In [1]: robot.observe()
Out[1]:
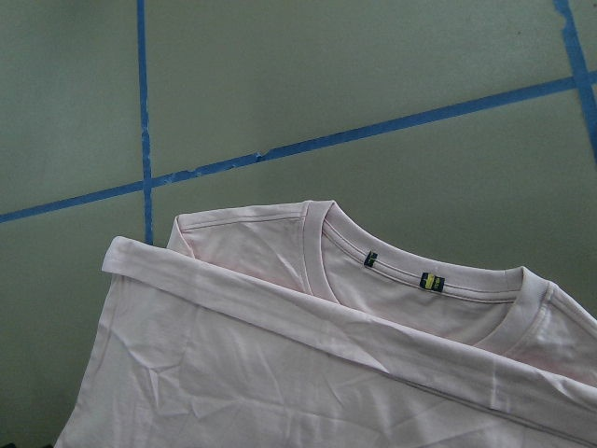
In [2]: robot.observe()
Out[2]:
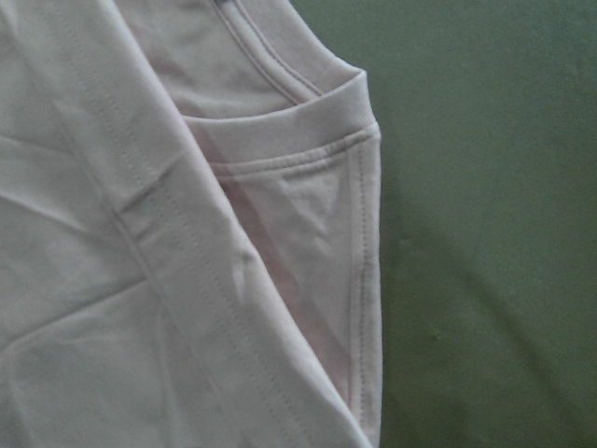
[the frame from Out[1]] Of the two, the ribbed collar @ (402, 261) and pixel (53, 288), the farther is pixel (53, 288).
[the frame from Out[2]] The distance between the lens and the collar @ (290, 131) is one hundred fifty-eight millimetres.
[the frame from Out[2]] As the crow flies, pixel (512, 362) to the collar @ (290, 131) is one hundred sixteen millimetres.
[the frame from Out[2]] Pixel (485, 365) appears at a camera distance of one hundred fifty-five millimetres.
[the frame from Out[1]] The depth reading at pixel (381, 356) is three hundred thirty-five millimetres.
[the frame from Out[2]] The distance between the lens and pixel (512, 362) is one hundred fifty-five millimetres.
